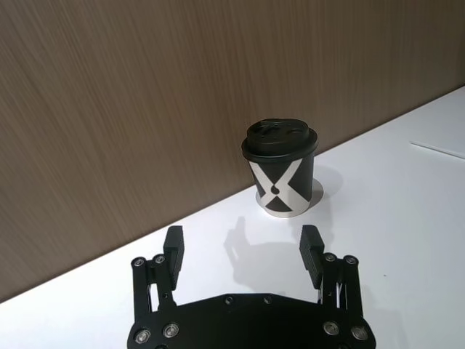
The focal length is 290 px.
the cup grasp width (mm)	71
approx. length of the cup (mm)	120
